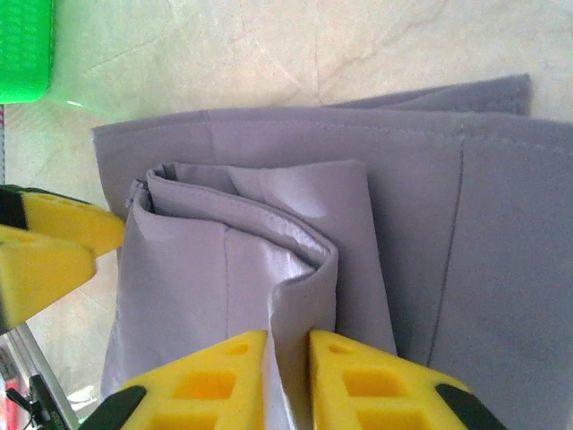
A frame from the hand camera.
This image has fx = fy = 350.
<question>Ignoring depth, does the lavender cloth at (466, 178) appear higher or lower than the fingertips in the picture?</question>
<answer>Higher.</answer>
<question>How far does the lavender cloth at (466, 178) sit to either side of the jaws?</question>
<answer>5.3 centimetres to the right.</answer>
